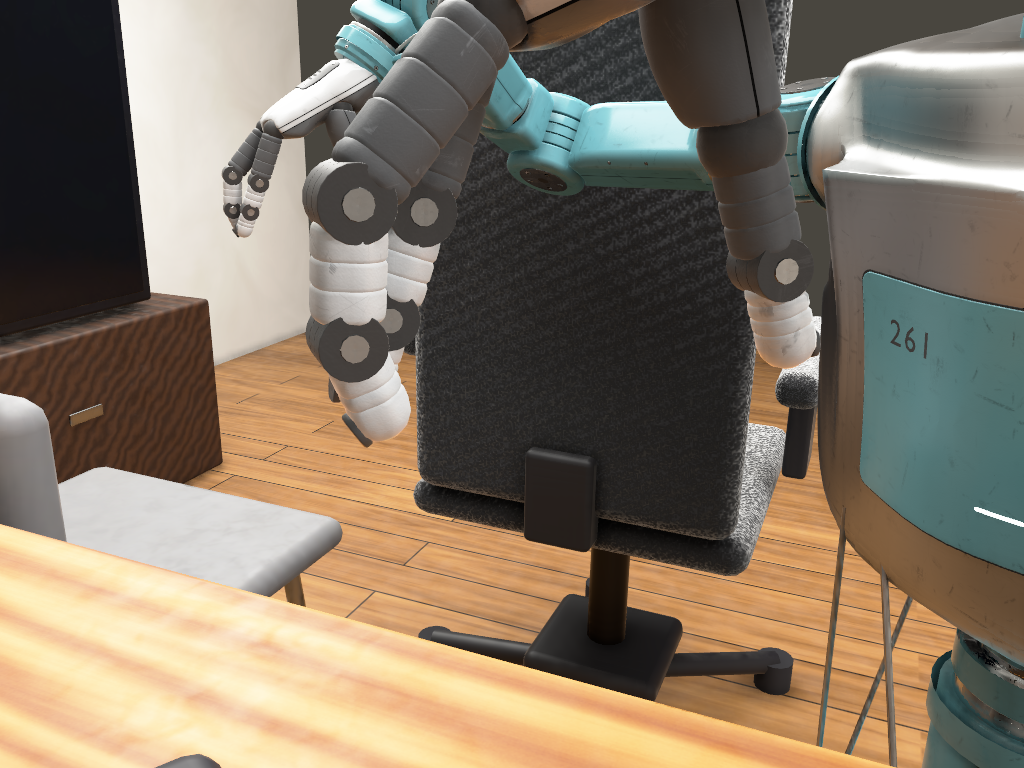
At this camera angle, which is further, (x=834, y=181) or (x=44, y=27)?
(x=44, y=27)

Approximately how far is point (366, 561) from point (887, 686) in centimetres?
157.3

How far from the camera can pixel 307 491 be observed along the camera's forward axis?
8.308ft

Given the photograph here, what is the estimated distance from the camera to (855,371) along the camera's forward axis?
74.1 cm

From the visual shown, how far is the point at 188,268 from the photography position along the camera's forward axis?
3.482 meters

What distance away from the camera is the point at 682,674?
1641mm

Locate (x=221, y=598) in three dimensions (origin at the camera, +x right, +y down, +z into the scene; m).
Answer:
(-0.205, 0.152, 0.621)

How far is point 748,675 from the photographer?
174.8cm

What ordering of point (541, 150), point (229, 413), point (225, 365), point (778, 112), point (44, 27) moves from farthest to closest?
1. point (225, 365)
2. point (229, 413)
3. point (44, 27)
4. point (541, 150)
5. point (778, 112)

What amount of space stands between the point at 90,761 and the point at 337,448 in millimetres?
2405

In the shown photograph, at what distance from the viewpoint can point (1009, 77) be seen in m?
0.544

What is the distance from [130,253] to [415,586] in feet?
3.841

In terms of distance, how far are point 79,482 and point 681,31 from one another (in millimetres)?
1443

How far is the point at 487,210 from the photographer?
115.6 centimetres

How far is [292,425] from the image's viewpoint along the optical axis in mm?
3041

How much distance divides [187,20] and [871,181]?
327.6cm

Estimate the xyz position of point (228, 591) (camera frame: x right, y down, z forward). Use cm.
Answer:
(-20.3, 14.9, 63.0)

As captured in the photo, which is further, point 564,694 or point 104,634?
point 104,634

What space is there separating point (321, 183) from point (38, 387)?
217.9cm

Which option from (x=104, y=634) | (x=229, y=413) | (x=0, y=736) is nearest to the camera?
(x=0, y=736)

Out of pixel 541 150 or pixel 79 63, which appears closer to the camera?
pixel 541 150

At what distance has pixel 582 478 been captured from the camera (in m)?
1.188

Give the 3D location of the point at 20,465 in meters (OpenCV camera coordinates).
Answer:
(-0.465, 0.077, 0.833)
